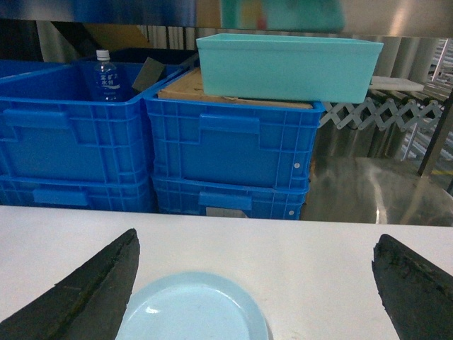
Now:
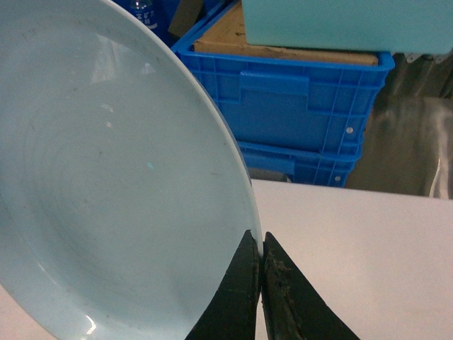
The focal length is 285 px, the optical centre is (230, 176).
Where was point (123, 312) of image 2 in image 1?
hidden
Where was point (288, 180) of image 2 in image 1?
[245, 217]
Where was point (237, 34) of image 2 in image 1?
[195, 89]
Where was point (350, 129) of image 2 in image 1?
[297, 165]
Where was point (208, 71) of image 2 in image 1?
[170, 114]
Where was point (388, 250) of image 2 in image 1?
[344, 269]
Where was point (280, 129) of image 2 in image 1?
[237, 167]
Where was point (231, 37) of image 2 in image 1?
[190, 91]
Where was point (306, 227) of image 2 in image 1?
[267, 255]
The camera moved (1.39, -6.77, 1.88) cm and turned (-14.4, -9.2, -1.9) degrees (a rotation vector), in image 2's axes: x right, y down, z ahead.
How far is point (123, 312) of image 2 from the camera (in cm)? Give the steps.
In image 1: hidden, so can't triangulate
Depth by eye ≈ 15.9 cm
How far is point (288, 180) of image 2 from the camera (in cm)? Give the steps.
In image 1: (245, 217)
Lens distortion: small
Corrected for the turn = (245, 217) rotated by (14.4, 9.2, 1.9) degrees = (292, 146)
Shift in y = 146 − 180 = -34 px
Pixels from centre = 146 − 176 = -30 px
Depth = (focal length × move down − pixels from centre × move ahead) ÷ shift = (285 × (-6.77) − (-30) × 1.88) ÷ (-34) = (-1929.45 − (-56.4)) ÷ (-34) = -1873.05 ÷ (-34) = 55.1 cm
